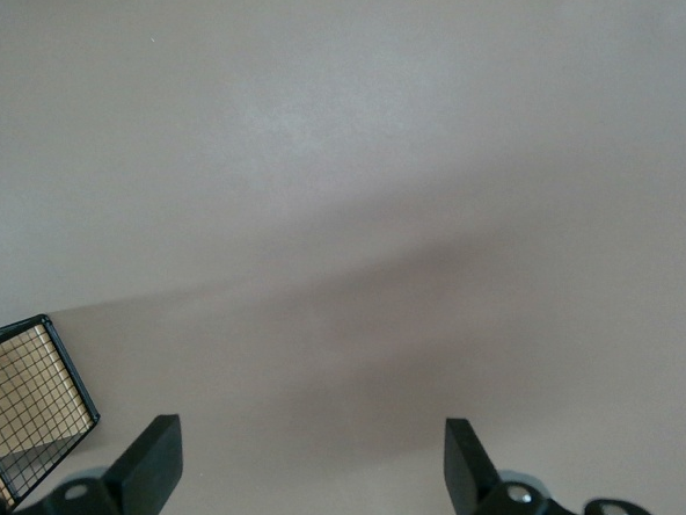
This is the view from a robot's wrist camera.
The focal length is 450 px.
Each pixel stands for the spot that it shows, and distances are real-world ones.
Query: Distance, the point at 647,239 to the point at 182,390?
Result: 59.3 cm
Query: What distance is the point at 132,80 from the camera at?
Result: 48.9 cm
Query: Distance, the point at 644,45 to the point at 634,30?
Result: 2.0 cm
Query: distance from camera to the point at 644,45?
Result: 47.0 cm
Query: What is the direct line distance between the point at 233,365 and the point at 132,80?
Result: 34.8 cm
Query: From where this photo was taken, how far away is the point at 303,346?
Result: 55.2 cm
Query: From where this photo was taken, how far away is the point at 634,30?
Result: 46.8 cm
Query: From the viewpoint of this shot, is the point at 647,239 under 30 cm away? Answer yes or no.
Result: no
